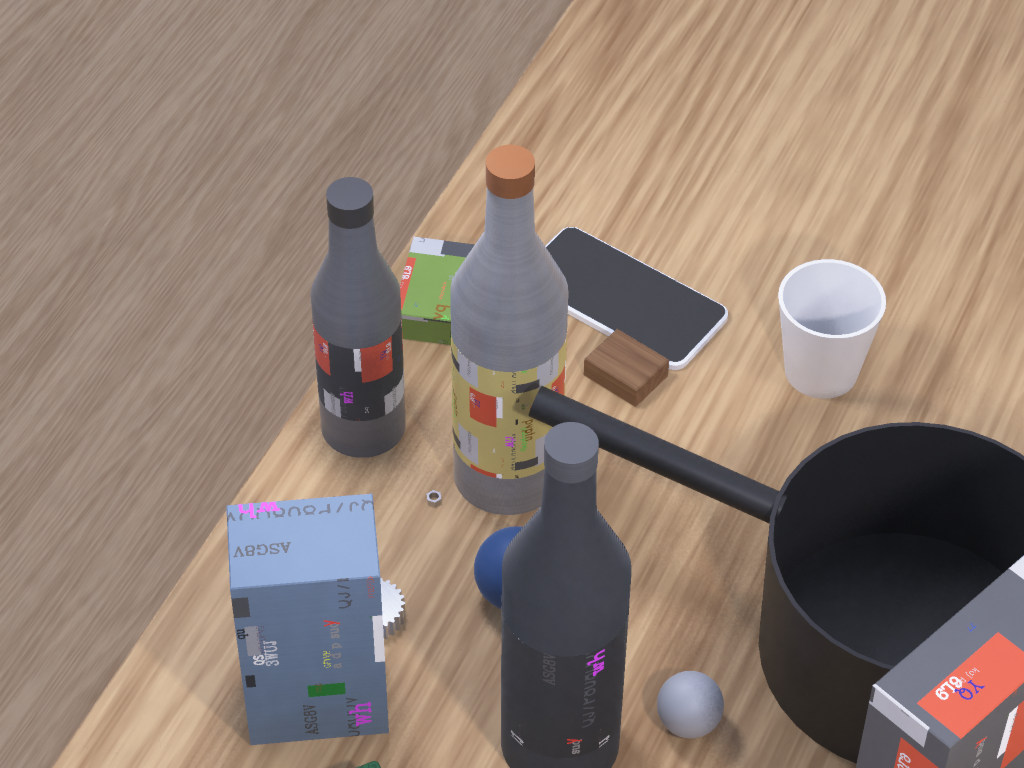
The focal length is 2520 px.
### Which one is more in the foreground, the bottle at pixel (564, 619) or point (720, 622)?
the bottle at pixel (564, 619)

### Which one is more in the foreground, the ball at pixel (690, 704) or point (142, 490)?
the ball at pixel (690, 704)

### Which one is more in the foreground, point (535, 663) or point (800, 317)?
point (535, 663)

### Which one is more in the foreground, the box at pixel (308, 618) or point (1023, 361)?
the box at pixel (308, 618)

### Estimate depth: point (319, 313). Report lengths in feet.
5 feet

